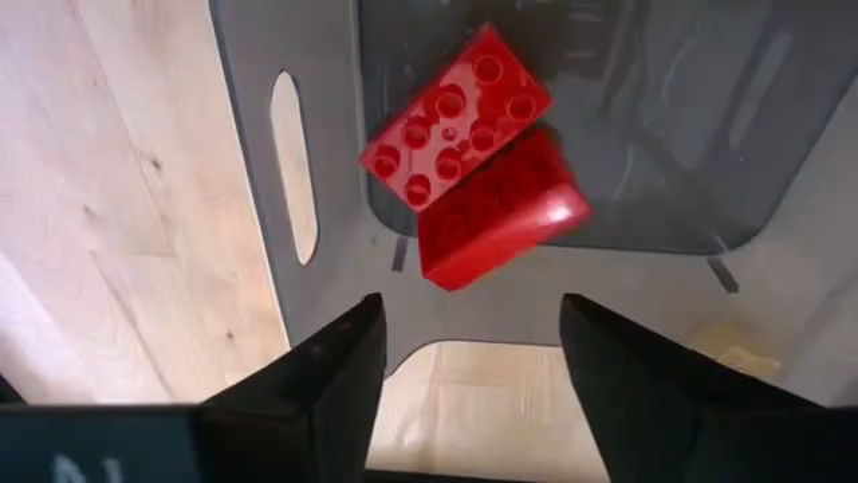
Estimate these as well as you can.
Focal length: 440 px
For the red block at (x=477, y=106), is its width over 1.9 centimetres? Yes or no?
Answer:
Yes
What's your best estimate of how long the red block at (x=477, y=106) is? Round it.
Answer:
6 centimetres
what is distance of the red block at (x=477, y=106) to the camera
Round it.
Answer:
14 centimetres
